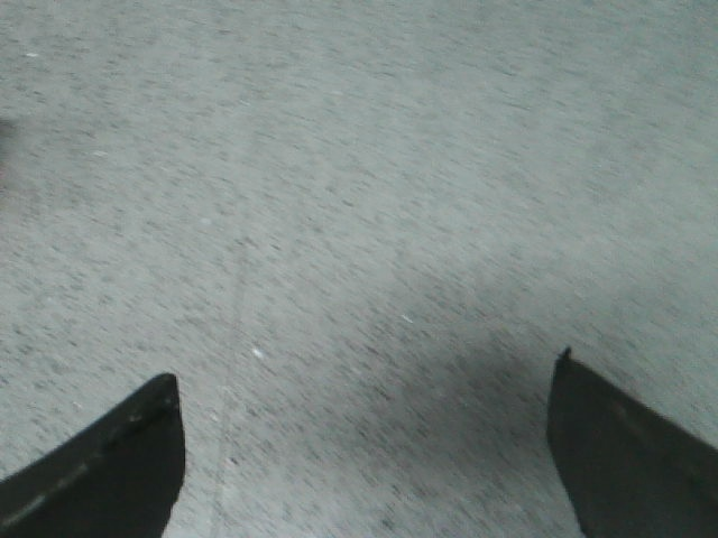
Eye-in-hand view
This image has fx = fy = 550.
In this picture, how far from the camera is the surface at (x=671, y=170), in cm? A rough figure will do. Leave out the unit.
34
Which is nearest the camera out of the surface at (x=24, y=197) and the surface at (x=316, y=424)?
surface at (x=316, y=424)
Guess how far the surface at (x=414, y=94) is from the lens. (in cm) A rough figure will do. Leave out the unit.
36
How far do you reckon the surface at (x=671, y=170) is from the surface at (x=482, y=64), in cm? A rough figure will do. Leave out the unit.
13
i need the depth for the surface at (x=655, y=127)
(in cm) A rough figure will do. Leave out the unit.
35
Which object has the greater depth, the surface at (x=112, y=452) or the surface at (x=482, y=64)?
surface at (x=482, y=64)
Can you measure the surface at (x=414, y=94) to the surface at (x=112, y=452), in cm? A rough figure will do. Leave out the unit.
31
